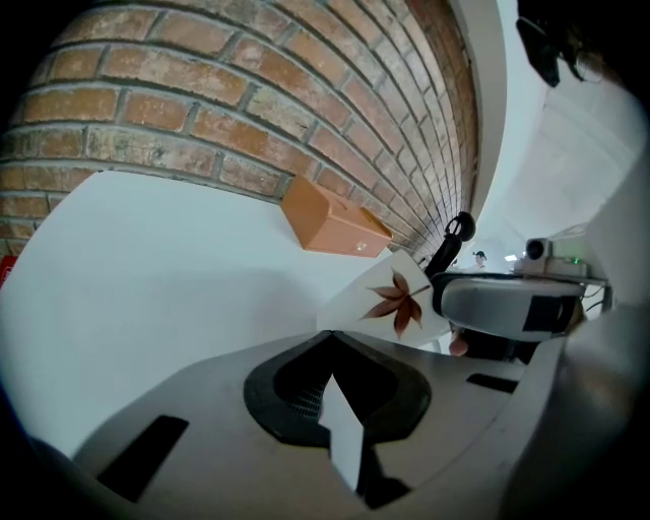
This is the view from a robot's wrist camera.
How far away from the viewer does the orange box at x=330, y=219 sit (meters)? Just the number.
0.217

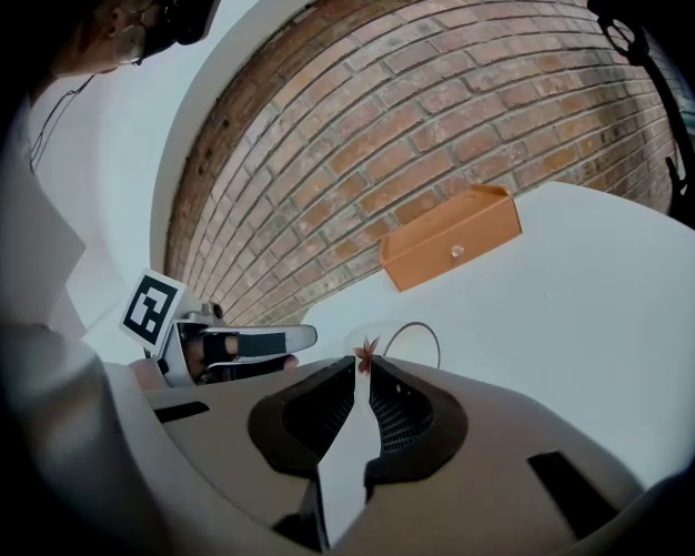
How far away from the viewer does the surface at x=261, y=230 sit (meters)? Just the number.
0.481

